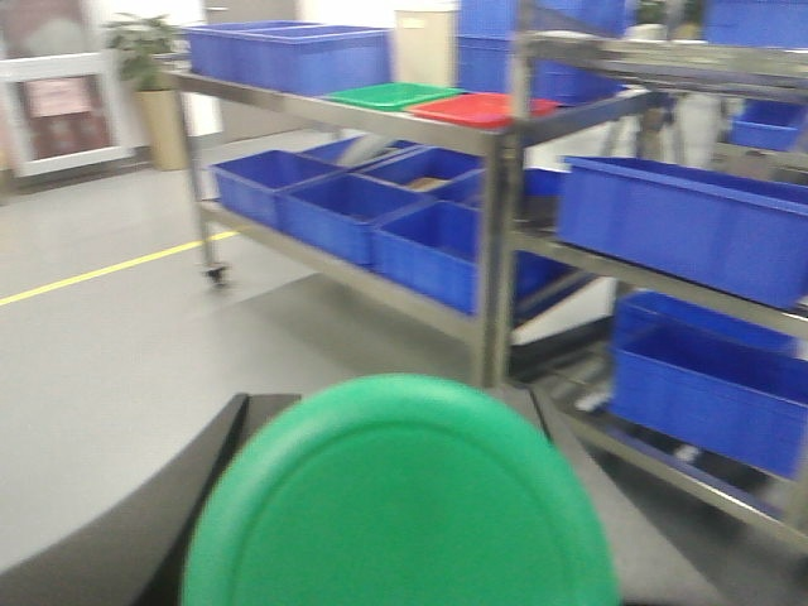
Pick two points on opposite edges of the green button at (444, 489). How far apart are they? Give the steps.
Physical size ~ 4.2 cm
Endpoints: (213, 489), (583, 489)
Size in pixels = 583 - 213 = 370 px
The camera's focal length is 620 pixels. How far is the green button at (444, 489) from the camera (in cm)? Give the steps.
Distance from the camera = focal length * physical size / size in pixels = 620 * 4.2 / 370 = 7.0 cm
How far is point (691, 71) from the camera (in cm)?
106.5
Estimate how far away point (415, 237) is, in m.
1.946
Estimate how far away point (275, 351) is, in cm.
220.3
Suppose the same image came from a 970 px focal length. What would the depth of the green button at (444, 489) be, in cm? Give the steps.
Distance from the camera = focal length * physical size / size in pixels = 970 * 4.2 / 370 = 11.0 cm
